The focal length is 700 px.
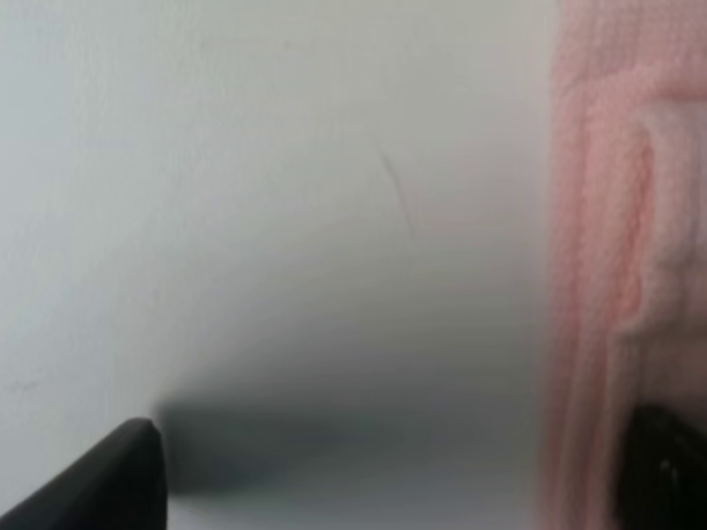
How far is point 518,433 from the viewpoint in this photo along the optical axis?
0.385 feet

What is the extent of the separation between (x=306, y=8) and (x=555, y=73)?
36 millimetres

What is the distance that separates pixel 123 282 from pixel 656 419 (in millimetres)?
82

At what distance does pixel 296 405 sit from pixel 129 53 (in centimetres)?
6.0

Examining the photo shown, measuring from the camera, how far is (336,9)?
0.098m

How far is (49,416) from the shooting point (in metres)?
0.118

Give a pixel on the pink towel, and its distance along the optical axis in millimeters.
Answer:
(613, 220), 102 millimeters

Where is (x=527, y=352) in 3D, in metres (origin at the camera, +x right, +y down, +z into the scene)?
(0.028, 0.014, 0.112)

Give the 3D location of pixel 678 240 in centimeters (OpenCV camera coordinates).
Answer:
(4.5, -0.3, 9.7)

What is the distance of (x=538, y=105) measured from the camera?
10.1 centimetres

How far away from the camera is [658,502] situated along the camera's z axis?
0.099 metres

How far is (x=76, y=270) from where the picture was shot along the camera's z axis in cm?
11.1

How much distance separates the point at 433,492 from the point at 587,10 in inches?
3.13

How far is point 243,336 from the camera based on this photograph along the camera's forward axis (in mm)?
113

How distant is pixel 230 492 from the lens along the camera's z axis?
12.2cm
